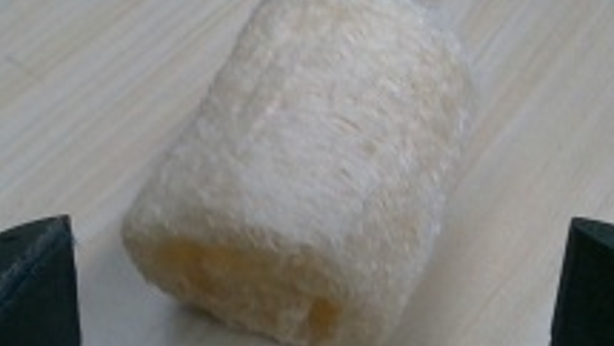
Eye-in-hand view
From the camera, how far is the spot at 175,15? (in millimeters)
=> 224 mm
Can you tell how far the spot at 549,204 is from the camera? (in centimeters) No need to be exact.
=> 19 cm
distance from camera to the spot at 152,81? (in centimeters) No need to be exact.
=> 21 cm
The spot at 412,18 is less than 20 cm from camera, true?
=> yep
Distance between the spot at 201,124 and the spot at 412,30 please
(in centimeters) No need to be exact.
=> 5 cm
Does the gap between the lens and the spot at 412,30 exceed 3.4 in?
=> yep
